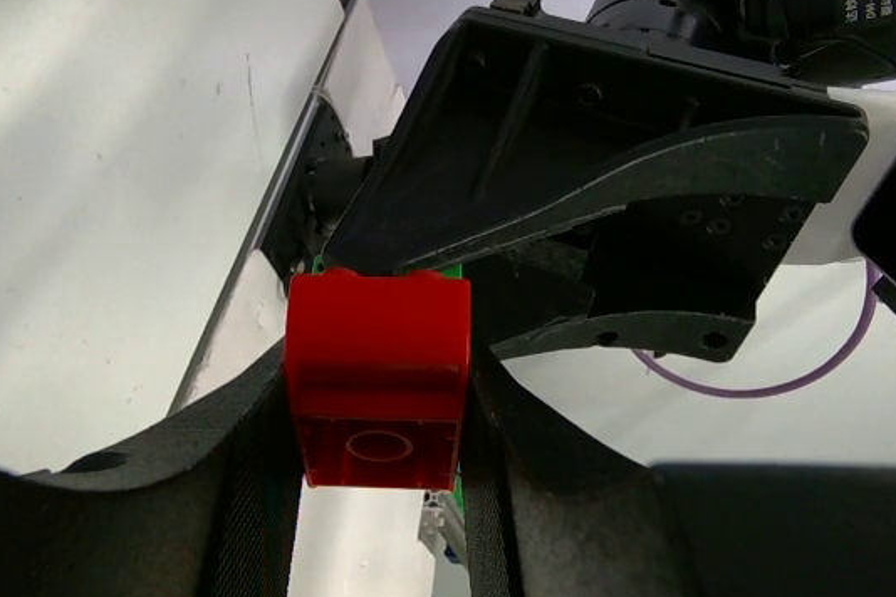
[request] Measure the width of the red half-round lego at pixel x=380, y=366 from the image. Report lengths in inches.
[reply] Around 1.2 inches, I'd say.
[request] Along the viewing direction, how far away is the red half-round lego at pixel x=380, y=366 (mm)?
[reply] 107 millimeters from the camera.
